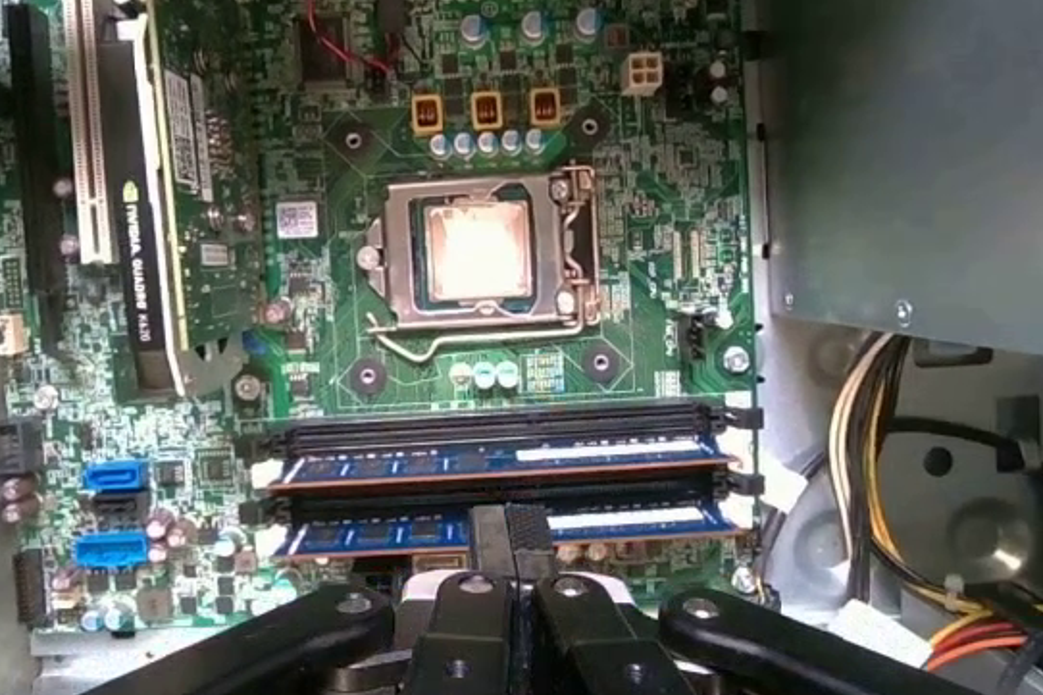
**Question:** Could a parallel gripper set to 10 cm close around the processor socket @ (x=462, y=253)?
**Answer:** Yes

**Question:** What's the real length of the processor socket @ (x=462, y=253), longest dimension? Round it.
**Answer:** 8 cm

